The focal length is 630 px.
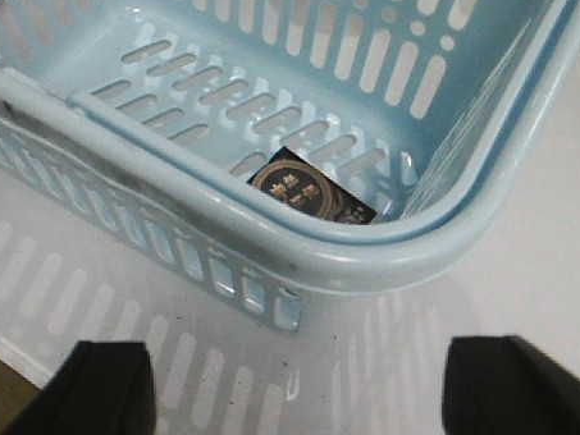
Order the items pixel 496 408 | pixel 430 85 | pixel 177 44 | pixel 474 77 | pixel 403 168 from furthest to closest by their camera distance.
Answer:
pixel 177 44 → pixel 403 168 → pixel 430 85 → pixel 474 77 → pixel 496 408

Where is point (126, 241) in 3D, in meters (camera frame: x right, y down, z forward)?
(-0.097, 0.014, 0.374)

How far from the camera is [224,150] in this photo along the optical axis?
0.42 metres

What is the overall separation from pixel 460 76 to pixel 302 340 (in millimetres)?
179

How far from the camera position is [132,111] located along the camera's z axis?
0.42m

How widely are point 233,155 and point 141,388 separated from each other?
1.048 ft

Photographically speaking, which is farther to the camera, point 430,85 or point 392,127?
point 392,127

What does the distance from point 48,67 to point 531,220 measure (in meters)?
0.34

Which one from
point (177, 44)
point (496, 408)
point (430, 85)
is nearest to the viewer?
point (496, 408)

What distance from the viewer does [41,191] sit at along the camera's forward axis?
39.0 cm

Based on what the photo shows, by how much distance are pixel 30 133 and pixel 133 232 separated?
0.13 metres

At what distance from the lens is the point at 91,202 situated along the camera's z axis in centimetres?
34.3

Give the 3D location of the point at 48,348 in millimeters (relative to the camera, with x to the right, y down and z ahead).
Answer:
(-136, 74, 357)

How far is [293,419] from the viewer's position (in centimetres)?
35.0

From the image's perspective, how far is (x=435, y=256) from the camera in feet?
0.63

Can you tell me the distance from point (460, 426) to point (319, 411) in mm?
260

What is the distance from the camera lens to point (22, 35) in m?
0.39

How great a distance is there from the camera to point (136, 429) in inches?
3.89

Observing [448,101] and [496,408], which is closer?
[496,408]

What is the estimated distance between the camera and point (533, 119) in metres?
0.22

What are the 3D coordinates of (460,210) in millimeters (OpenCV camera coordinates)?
(54, -2, 200)

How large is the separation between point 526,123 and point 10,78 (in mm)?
175

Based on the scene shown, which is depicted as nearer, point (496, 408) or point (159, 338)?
point (496, 408)
